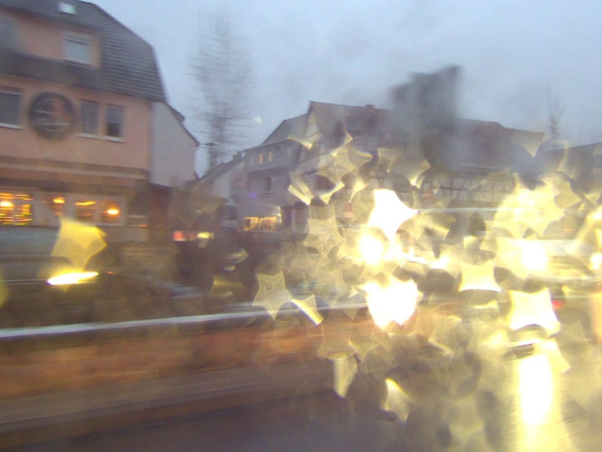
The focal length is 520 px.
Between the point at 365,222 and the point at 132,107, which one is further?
the point at 365,222

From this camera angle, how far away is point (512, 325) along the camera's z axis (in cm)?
980

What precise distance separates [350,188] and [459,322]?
27.9 meters

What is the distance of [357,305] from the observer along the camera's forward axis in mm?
6340

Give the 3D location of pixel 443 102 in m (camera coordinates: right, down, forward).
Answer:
(2.43, -2.02, 8.71)

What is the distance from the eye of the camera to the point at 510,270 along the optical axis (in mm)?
9871

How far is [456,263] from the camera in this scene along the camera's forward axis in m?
11.7

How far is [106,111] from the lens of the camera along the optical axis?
2342 cm

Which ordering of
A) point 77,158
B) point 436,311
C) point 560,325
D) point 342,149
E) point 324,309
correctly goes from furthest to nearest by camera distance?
point 342,149 > point 77,158 > point 560,325 > point 436,311 > point 324,309

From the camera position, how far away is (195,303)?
642 cm

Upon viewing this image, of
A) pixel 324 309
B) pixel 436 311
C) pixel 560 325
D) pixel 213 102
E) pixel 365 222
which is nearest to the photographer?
pixel 324 309

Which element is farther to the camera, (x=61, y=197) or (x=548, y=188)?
(x=61, y=197)

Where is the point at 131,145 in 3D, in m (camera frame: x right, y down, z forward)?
(-6.96, -3.19, 21.51)

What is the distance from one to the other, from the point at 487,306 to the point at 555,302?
1243 mm

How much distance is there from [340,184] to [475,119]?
51.9 feet

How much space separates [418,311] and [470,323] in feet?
6.53

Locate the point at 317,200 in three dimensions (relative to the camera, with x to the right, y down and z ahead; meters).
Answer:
(1.20, -1.72, 35.84)

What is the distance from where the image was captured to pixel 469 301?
34.8 feet

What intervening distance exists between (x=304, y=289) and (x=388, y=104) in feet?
13.0

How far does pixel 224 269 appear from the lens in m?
7.37

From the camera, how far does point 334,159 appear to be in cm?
3499

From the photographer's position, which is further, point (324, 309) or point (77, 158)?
point (77, 158)

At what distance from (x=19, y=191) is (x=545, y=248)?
17.9 meters
